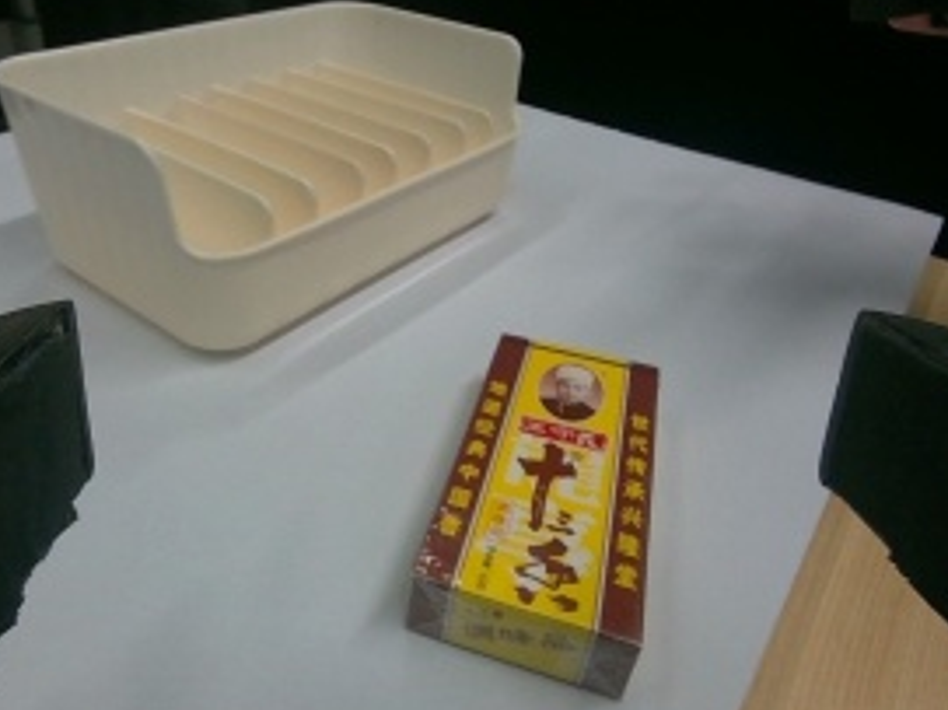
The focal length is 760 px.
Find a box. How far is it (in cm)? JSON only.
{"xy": [529, 561], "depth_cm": 20.0}
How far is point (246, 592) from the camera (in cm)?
21.6
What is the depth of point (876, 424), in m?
0.08
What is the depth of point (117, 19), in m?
2.35
